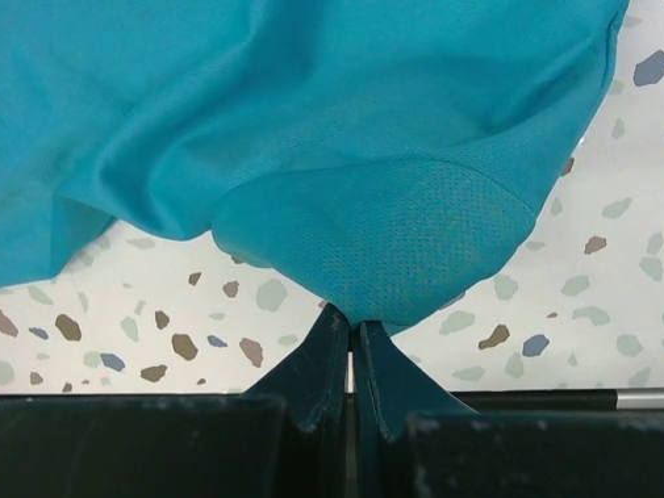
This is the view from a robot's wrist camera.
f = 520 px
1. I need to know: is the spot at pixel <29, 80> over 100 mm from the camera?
yes
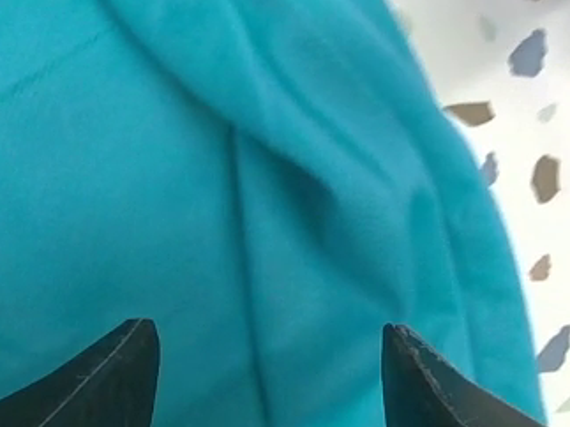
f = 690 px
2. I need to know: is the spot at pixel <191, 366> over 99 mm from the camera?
yes
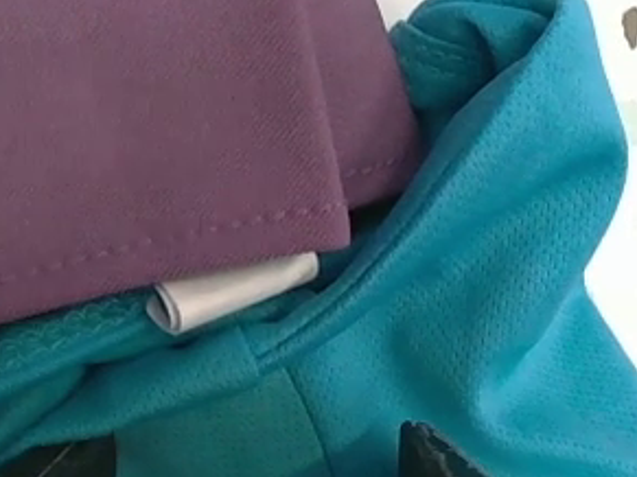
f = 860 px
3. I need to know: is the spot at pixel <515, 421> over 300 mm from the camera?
no
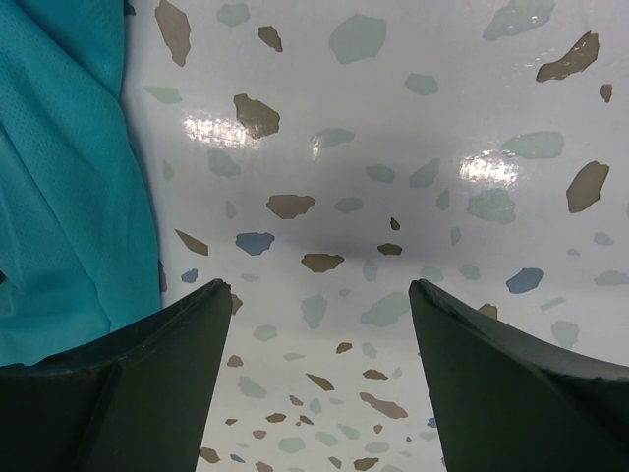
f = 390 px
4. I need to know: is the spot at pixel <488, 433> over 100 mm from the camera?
no
